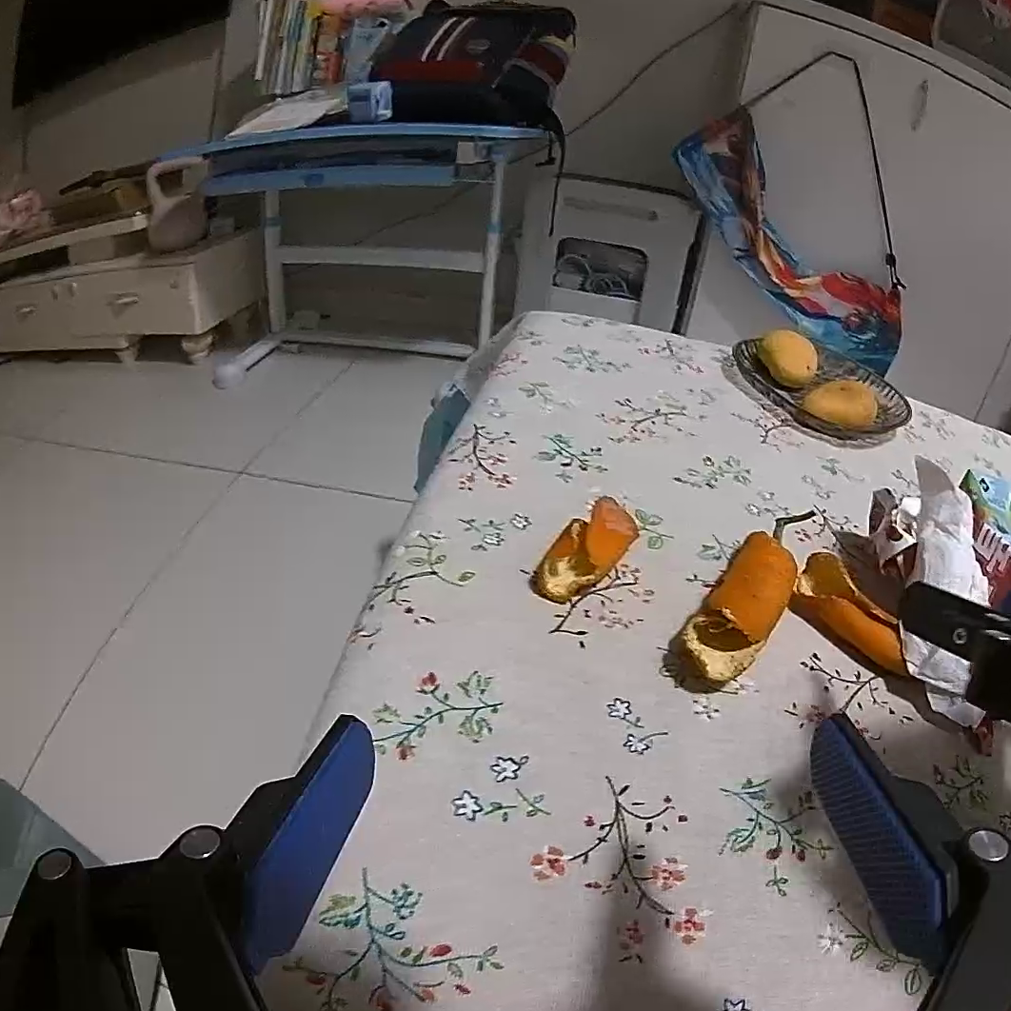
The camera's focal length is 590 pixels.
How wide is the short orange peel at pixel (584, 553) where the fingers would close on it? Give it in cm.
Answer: About 2.6 centimeters.
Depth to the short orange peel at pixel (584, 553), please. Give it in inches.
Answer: About 9.2 inches.
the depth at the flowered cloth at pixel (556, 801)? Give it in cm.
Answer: About 16.9 centimeters.
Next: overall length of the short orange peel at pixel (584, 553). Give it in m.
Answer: About 0.051 meters.
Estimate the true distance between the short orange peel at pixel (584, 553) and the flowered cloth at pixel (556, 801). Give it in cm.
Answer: About 10.0 centimeters.
